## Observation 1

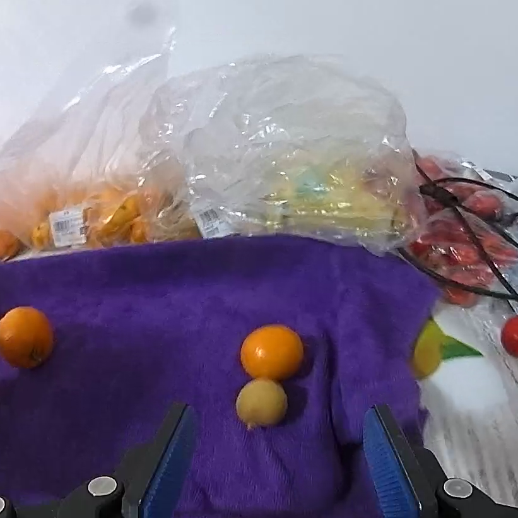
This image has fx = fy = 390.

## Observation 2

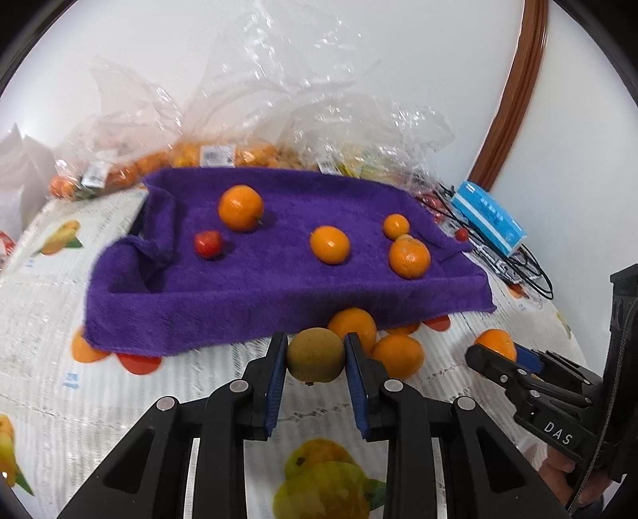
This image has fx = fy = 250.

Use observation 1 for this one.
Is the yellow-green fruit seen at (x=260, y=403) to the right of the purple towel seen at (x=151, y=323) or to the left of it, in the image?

Right

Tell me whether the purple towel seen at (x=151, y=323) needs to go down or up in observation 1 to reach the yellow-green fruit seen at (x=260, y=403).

Down

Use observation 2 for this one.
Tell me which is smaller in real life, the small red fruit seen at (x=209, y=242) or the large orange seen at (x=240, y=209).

The small red fruit

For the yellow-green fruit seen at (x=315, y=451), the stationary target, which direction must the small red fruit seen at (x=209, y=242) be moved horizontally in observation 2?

Right

